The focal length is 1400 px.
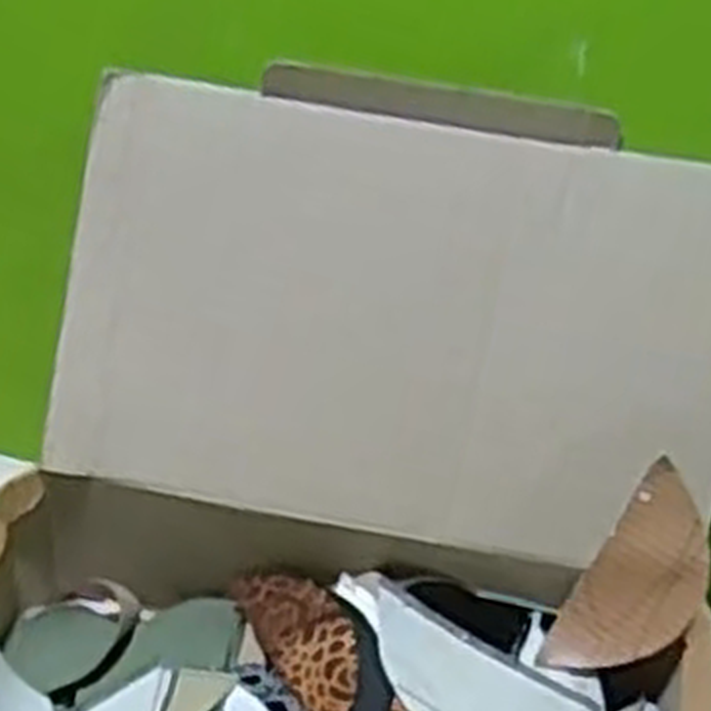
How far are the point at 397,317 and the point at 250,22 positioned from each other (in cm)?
15.3

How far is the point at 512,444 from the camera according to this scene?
0.66 metres

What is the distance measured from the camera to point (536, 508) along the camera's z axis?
2.161 ft

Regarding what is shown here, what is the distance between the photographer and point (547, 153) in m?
0.64

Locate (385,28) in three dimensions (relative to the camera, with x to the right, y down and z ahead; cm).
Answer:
(1.4, -15.1, 66.5)

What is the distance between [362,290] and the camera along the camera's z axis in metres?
0.67

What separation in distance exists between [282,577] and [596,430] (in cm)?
16.8

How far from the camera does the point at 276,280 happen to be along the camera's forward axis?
66.9 centimetres

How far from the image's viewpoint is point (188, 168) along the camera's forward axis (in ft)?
2.16

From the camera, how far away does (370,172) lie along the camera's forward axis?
0.66m

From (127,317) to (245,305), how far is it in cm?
5.6

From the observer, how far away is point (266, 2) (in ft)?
2.17

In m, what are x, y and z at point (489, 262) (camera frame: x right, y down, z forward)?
(0.062, -0.042, 0.659)

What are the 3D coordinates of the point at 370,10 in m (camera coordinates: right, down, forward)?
(0.006, -0.158, 0.662)

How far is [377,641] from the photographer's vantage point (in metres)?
0.65

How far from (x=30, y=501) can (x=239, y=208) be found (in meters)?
0.17

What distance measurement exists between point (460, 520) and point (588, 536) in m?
0.06

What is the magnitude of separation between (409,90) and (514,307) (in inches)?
4.32
